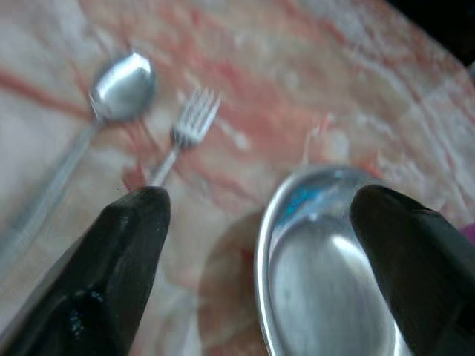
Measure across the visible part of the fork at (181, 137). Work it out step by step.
Physical size ≈ 1.9 cm
Endpoints: (171, 131), (194, 145)
Size in the image = sqrt((194 - 171)^2 + (145 - 131)^2) = 27 px
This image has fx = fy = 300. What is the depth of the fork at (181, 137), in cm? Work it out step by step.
Depth = focal length * physical size / size in the image = 300 * 1.9 / 27 = 21.1 cm
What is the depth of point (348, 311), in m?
0.202
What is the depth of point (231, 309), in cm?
17.2
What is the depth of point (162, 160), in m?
0.201
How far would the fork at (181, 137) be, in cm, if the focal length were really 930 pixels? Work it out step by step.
Depth = focal length * physical size / size in the image = 930 * 1.9 / 27 = 65.4 cm
